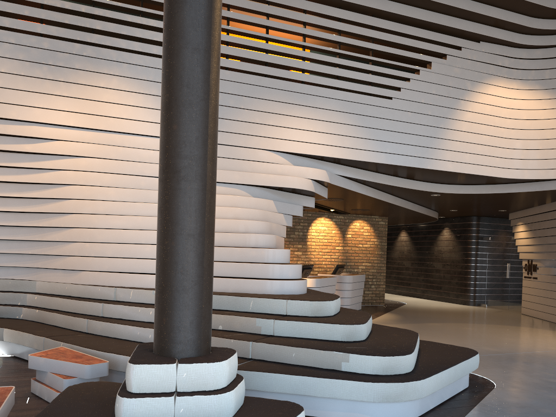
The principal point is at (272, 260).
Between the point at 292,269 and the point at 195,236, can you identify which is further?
the point at 292,269

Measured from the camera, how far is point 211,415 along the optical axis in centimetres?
283

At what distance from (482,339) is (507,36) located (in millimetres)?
5291

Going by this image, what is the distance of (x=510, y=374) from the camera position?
583 centimetres

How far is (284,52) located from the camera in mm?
7017

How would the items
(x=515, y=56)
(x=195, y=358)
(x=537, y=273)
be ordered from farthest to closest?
(x=537, y=273), (x=515, y=56), (x=195, y=358)

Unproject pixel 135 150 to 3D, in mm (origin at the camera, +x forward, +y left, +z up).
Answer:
(6274, 1795, 1444)

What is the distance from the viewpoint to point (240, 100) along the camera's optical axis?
6.78 m

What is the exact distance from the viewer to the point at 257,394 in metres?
4.16

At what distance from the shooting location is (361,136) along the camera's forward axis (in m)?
7.53

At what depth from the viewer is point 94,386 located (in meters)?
3.52

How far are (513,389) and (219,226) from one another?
3880 millimetres

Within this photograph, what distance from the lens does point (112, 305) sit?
5.59m

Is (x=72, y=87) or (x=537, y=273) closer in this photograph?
(x=72, y=87)

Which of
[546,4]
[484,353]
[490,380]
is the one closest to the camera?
[490,380]

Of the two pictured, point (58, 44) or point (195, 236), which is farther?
point (58, 44)

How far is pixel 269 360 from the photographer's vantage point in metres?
4.41

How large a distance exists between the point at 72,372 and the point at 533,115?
8.67 m

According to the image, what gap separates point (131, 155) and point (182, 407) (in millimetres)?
4327

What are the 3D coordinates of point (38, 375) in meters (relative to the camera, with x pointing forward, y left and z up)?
(4.45, 2.17, -1.07)

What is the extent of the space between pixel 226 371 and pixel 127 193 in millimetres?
3924

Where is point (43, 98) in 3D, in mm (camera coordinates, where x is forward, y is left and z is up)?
(5855, 2804, 1985)

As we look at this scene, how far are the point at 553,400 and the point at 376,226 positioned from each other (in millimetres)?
9120
